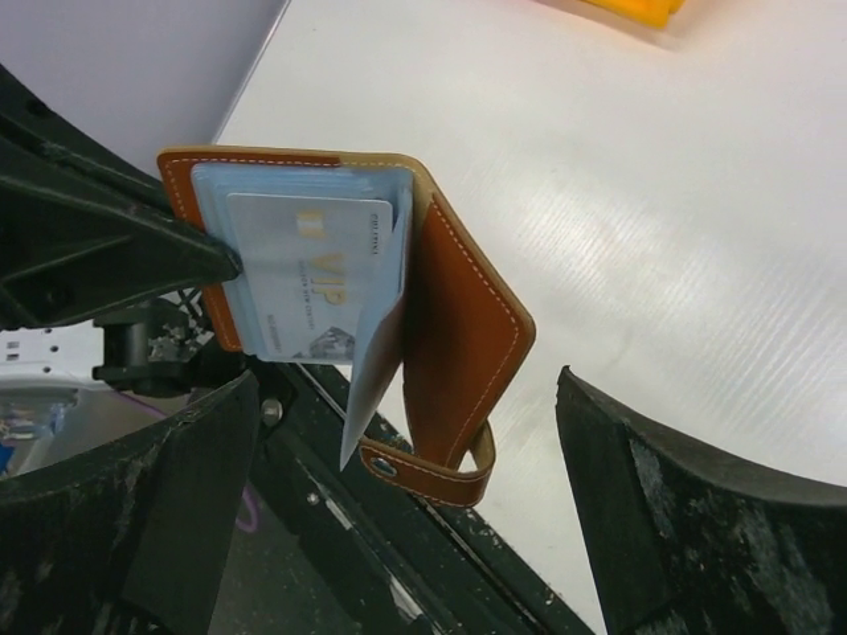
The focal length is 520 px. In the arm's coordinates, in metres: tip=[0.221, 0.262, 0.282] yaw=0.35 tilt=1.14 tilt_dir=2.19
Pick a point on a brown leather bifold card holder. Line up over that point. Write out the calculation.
Brown leather bifold card holder: at (469, 334)
Spot straight below the gripper: (439, 392)
Error right in the picture ≈ 0.019 m
Error up in the picture ≈ 0.014 m
Picture right, in the arm's axes = (cos(yaw), sin(yaw)) = (cos(0.35), sin(0.35)) = (0.939, 0.343)
Picture up, in the arm's axes = (-sin(yaw), cos(yaw)) = (-0.343, 0.939)
Move = error right × picture right + error up × picture up = 0.019 × (0.939, 0.343) + 0.014 × (-0.343, 0.939) = (0.013, 0.020) m
New position = tip + move = (0.221, 0.262) + (0.013, 0.020) = (0.234, 0.282) m
Length of the move = √(0.013² + 0.020²) = 0.024 m
Lined up before the move (within 0.02 m)? 0.024 ≥ 0.02, so no
